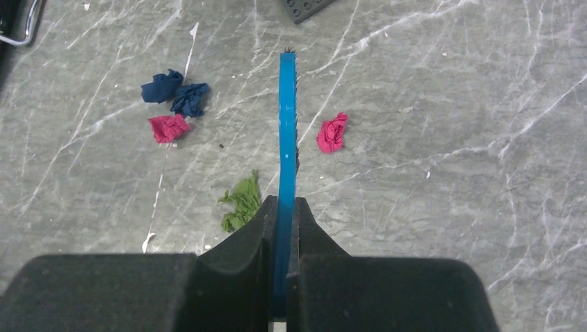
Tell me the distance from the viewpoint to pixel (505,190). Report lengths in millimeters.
352 millimeters
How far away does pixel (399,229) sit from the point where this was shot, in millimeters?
362 millimeters
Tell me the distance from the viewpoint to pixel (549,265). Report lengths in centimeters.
33.9 centimeters
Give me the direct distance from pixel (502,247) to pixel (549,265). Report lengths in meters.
0.054 meters
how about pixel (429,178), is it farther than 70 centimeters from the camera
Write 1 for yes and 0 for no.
0
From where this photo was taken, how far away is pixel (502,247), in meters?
0.346 meters
